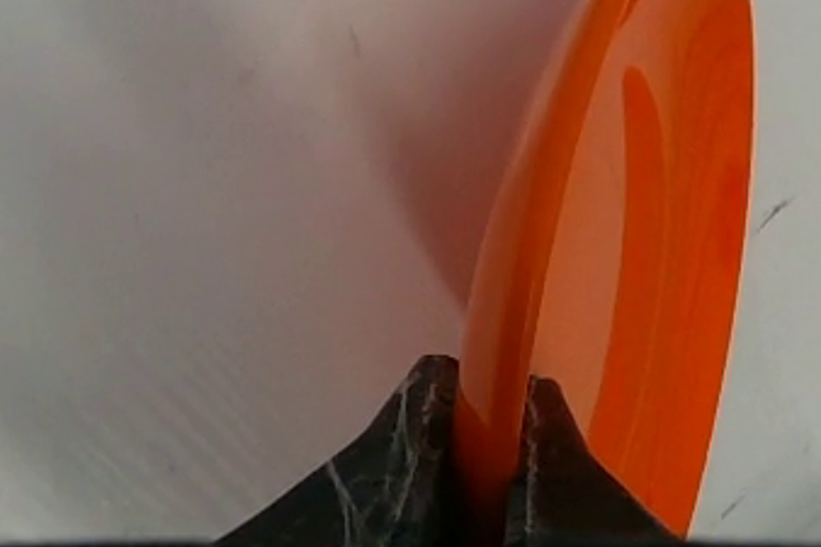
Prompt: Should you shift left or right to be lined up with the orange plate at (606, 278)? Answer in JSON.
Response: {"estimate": "right"}

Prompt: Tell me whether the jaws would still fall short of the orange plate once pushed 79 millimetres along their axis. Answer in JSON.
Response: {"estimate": false}

